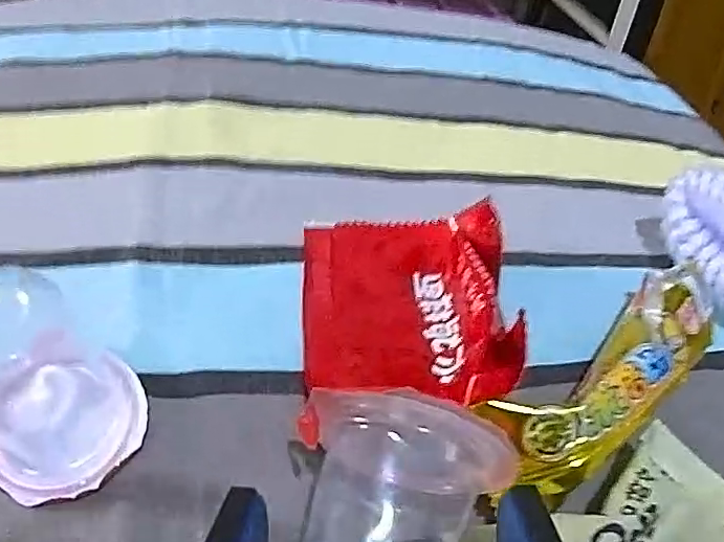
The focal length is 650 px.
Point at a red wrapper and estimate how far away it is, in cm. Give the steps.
Position in the image: (396, 299)
Endpoints: (304, 330), (497, 298)
Apparent size = √((497 − 304)² + (330 − 298)²) = 196 px
Real size ≈ 5.5 cm
Depth = focal length × real size ÷ apparent size = 650 × 5.5 ÷ 196 = 18.2 cm
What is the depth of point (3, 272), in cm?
17.4
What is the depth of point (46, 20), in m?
0.303
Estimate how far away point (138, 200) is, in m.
0.207
